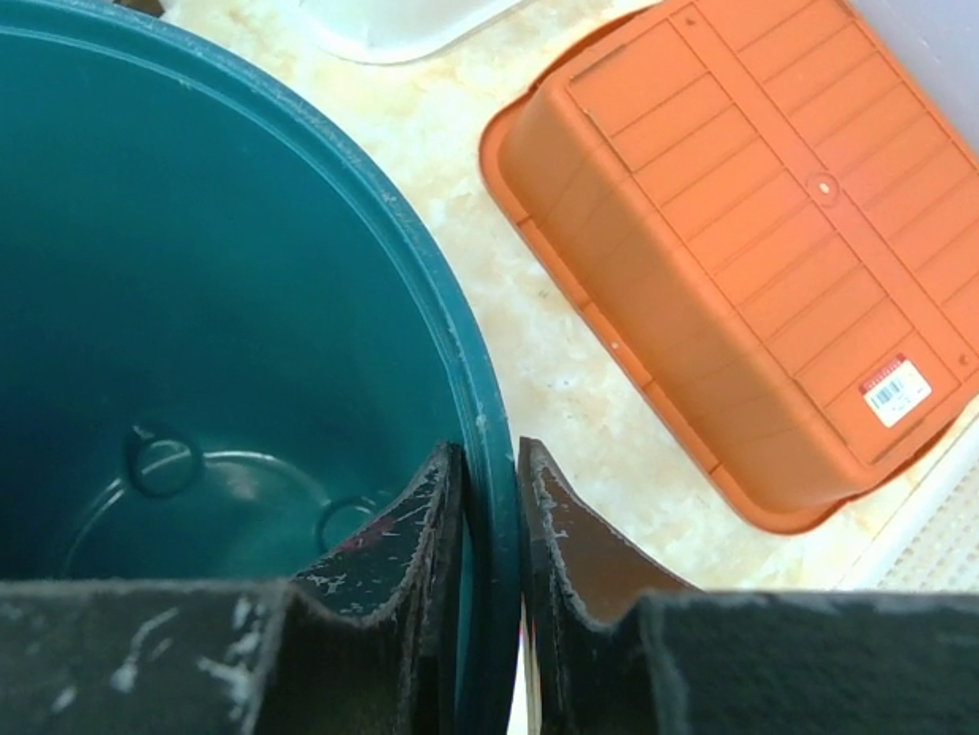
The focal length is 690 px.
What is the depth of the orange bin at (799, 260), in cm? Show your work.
Physical size ≈ 32.0 cm
Opposite edges: (604, 29), (938, 433)
Apparent size = sqrt((938 - 604)^2 + (433 - 29)^2) = 524 px
Depth = focal length * physical size / apparent size = 690 * 32.0 / 524 = 42.1 cm
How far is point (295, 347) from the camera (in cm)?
21.6
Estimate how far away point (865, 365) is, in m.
0.41
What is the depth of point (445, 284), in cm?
14.6
